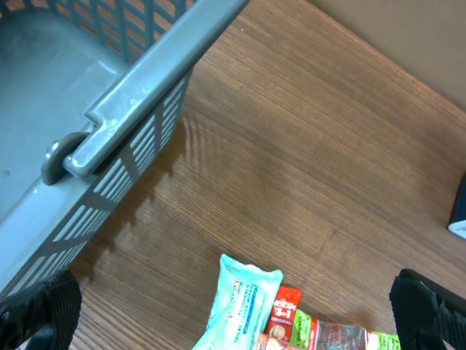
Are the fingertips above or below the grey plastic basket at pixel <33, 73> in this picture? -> In the picture, the fingertips are below the grey plastic basket at pixel <33, 73>.
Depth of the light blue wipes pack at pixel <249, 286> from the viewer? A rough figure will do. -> The light blue wipes pack at pixel <249, 286> sits 37 centimetres from the camera.
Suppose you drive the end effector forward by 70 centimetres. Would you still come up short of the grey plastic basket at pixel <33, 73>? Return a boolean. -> False
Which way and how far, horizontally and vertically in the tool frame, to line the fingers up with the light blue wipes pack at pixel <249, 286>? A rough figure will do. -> The sideways and vertical offset from the gripper's axis to the light blue wipes pack at pixel <249, 286> is 1 centimetre to the right and 21 centimetres down.
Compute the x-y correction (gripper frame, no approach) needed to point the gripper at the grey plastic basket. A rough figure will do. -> In the plane at right angles to the fingers, the tool must move to align with the grey plastic basket by 24 centimetres to the left and 2 centimetres up.
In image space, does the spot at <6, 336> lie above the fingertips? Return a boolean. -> False.
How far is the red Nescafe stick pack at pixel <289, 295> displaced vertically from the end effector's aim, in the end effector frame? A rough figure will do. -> The vertical component of the red Nescafe stick pack at pixel <289, 295>'s offset from the gripper axis, in the wrist image, is 23 centimetres down.
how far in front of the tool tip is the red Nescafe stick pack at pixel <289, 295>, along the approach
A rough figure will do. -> Projected onto the approach axis, the distance from the fingertips to the red Nescafe stick pack at pixel <289, 295> comes to 21 centimetres.
